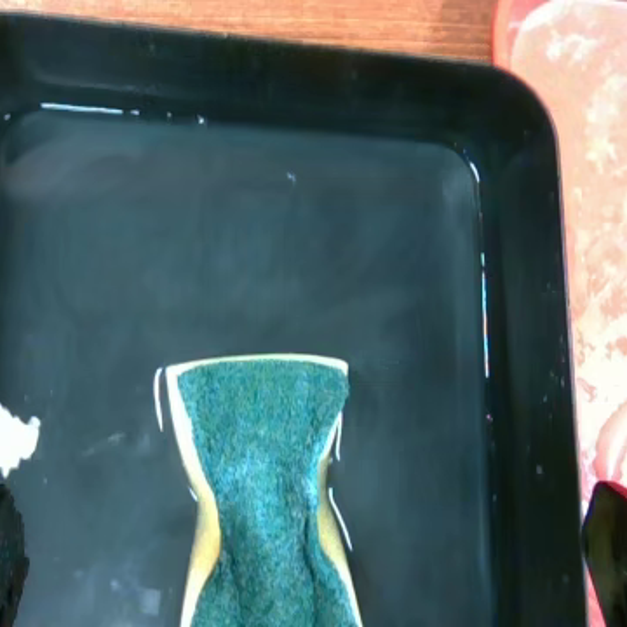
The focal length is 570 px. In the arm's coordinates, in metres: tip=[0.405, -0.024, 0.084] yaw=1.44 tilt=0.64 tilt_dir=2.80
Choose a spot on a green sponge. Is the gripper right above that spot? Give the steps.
Green sponge: pixel (263, 488)
Where the gripper would land: (264, 474)
Gap right in the picture ≈ -0.001 m
Gap up in the picture ≈ -0.003 m
Picture right, in the arm's axes = (cos(yaw), sin(yaw)) = (cos(1.44), sin(1.44)) = (0.130, 0.991)
Picture up, in the arm's axes = (-sin(yaw), cos(yaw)) = (-0.991, 0.130)
Move = gap right * picture right + gap up * picture up = -0.001 * (0.130, 0.991) + (-0.003) * (-0.991, 0.130) = (0.003, -0.001) m
New position = tip + move = (0.405, -0.024) + (0.003, -0.001) = (0.408, -0.025) m
Distance to move = sqrt(0.003^2 + (-0.001)^2) = 0.003 m
Lined up (within 0.02 m)? 0.003 < 0.02, so yes
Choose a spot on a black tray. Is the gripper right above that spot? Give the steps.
Black tray: pixel (234, 209)
Where the gripper would land: (264, 474)
Gap right in the picture ≈ -0.010 m
Gap up in the picture ≈ 0.085 m
Picture right, in the arm's axes = (cos(yaw), sin(yaw)) = (cos(1.44), sin(1.44)) = (0.130, 0.991)
Picture up, in the arm's axes = (-sin(yaw), cos(yaw)) = (-0.991, 0.130)
Move = gap right * picture right + gap up * picture up = -0.010 * (0.130, 0.991) + 0.085 * (-0.991, 0.130) = (-0.086, 0.001) m
New position = tip + move = (0.405, -0.024) + (-0.086, 0.001) = (0.319, -0.023) m
Distance to move = sqrt((-0.086)^2 + 0.001^2) = 0.086 m
Lined up (within 0.02 m)? 0.086 >= 0.02, so no
